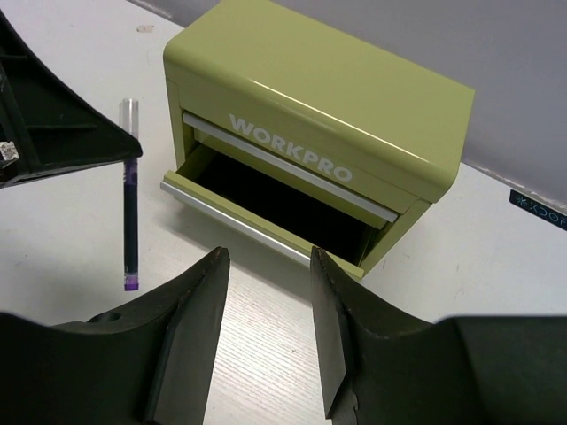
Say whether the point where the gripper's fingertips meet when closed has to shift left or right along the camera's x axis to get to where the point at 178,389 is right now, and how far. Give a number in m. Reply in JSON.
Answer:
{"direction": "left", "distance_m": 0.018}

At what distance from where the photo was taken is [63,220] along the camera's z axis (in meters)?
0.421

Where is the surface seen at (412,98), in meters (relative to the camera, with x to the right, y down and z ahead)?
(0.119, -0.111, 0.320)

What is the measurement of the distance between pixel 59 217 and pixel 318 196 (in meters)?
0.317

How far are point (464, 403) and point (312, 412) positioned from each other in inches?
14.77

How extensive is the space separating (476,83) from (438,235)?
0.244 m

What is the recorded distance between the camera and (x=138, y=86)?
561 mm

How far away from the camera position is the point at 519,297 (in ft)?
1.562

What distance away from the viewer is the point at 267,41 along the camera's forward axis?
0.330 m

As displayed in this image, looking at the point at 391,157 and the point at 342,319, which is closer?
the point at 342,319

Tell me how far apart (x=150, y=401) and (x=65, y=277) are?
387mm

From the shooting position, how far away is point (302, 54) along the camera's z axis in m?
0.328

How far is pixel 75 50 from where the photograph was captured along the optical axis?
57.9 centimetres

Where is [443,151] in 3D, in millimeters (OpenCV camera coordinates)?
(134, -55, 290)

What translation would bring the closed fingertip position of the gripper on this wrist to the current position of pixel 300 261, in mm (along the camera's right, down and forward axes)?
(25, 31, 225)

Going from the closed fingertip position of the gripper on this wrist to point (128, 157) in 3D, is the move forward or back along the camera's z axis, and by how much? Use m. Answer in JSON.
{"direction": "forward", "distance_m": 0.095}

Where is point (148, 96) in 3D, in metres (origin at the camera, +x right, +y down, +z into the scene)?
(-0.217, -0.195, 0.553)

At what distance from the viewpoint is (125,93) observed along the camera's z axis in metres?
0.548

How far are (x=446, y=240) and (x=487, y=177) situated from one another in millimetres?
174

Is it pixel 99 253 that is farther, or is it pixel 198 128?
pixel 99 253

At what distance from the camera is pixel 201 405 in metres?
0.105

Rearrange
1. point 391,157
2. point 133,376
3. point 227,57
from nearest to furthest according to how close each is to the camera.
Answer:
point 133,376
point 391,157
point 227,57

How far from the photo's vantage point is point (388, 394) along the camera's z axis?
5.4cm

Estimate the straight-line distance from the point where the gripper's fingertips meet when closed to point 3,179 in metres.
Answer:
0.159

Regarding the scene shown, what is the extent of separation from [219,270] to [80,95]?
53.6 cm

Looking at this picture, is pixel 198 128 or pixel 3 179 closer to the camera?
pixel 3 179

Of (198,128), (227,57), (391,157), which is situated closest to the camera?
(391,157)
